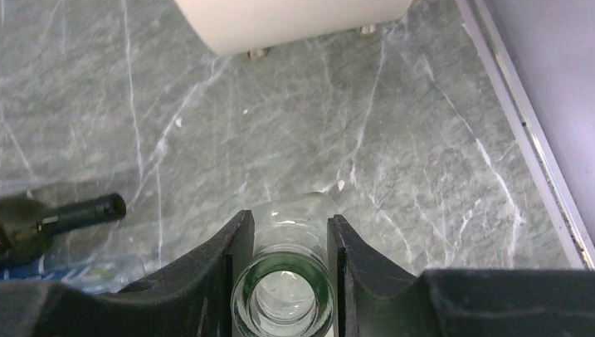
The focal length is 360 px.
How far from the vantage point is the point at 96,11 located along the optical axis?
42.9 centimetres

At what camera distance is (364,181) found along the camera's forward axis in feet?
1.282

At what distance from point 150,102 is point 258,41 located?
175mm

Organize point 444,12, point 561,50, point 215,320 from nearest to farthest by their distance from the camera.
point 215,320, point 561,50, point 444,12

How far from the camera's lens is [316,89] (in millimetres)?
403

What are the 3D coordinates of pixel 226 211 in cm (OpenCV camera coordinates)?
(-7.9, 4.7, 39.9)

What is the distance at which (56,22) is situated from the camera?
43.1 centimetres

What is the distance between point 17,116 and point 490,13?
0.563m

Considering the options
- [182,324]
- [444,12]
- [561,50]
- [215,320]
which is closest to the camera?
[182,324]

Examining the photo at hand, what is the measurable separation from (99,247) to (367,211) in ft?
0.989

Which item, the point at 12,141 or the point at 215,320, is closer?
the point at 215,320

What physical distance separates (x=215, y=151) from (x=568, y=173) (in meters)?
0.399

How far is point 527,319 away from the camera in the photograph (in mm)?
30

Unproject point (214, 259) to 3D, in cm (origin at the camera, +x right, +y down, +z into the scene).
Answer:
(-2.2, 2.4, 9.3)

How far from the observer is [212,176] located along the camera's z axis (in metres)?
0.403

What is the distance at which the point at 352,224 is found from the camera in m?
0.388

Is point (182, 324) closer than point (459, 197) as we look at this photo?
Yes

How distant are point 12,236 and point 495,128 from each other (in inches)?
19.80

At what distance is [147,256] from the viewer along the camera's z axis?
0.400 meters

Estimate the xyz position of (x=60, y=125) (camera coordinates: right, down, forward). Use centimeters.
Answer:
(-27.4, -4.9, 42.1)

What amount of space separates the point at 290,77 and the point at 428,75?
6.01 inches

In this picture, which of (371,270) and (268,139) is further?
(268,139)

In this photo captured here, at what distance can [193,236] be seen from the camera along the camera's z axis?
0.399 m
